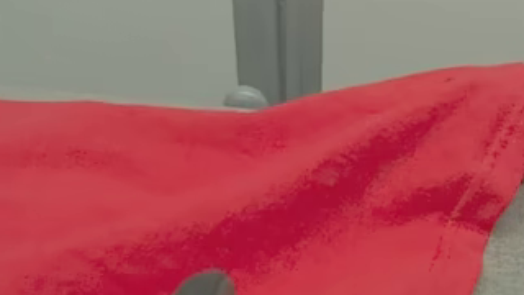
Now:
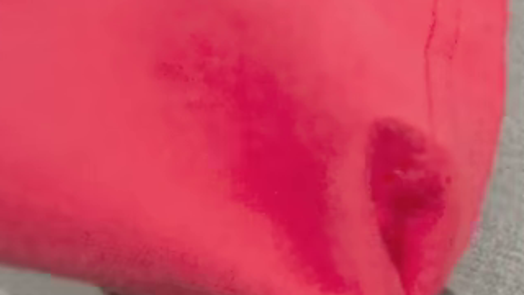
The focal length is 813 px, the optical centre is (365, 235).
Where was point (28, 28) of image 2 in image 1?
out of view
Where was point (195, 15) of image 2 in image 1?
out of view
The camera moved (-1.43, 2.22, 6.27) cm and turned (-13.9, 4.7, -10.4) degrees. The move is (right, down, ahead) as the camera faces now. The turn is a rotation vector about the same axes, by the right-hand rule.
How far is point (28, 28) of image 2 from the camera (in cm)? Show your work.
Same point in image 1: out of view, so can't triangulate
Depth ~ 13.9 cm
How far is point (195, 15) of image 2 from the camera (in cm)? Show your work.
Same point in image 1: out of view, so can't triangulate
Depth ~ 14.3 cm
